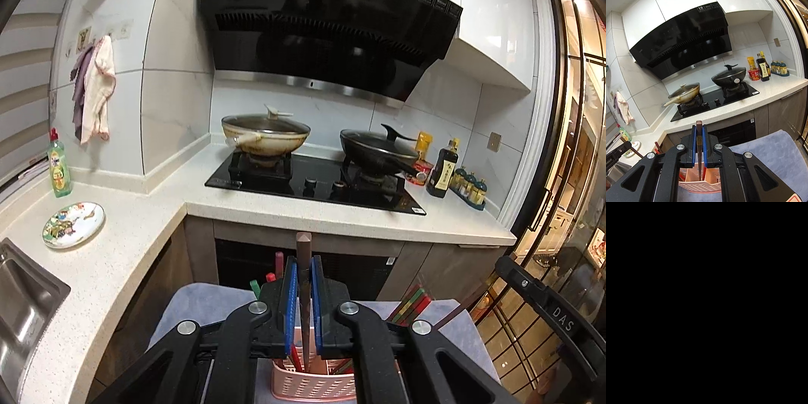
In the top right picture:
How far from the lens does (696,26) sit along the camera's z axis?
587 millimetres

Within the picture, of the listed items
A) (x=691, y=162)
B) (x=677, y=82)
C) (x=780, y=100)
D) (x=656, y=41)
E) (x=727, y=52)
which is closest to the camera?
(x=691, y=162)

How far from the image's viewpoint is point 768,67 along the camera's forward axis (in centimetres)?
80.8

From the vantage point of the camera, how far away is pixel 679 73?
1042 mm

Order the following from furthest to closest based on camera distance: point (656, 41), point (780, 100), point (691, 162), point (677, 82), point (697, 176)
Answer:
1. point (677, 82)
2. point (656, 41)
3. point (780, 100)
4. point (697, 176)
5. point (691, 162)

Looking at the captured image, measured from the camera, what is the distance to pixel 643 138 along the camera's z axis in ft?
2.18

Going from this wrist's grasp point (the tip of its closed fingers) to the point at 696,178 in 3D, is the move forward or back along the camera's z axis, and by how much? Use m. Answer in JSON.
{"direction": "forward", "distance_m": 0.126}

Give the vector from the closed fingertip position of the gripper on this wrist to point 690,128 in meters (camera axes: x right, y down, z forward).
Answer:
(-0.109, 0.152, 0.522)

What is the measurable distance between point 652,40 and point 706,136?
0.88 meters

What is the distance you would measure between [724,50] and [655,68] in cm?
76.9

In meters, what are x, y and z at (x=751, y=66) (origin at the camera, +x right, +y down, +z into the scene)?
(0.517, -0.399, 0.968)

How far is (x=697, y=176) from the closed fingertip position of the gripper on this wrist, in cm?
25.4

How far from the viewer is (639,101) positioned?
2.202 feet

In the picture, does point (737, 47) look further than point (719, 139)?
Yes

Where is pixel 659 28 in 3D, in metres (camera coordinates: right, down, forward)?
(-0.361, -0.596, 0.537)

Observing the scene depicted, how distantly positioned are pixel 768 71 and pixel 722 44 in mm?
545

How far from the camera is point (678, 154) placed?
0.216ft

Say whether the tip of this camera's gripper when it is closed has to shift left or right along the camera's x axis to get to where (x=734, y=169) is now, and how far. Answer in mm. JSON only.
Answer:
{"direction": "right", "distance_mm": 27}

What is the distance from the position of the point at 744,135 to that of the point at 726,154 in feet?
2.31

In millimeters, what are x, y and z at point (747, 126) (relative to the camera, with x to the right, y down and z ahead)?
(304, 183, 644)

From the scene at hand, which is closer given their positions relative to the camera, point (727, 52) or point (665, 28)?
point (665, 28)

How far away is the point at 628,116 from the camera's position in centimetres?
63.3

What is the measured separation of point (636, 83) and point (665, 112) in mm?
443

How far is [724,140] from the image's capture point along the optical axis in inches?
27.71

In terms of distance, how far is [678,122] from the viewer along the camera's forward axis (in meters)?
0.71

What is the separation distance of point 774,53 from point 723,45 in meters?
0.66
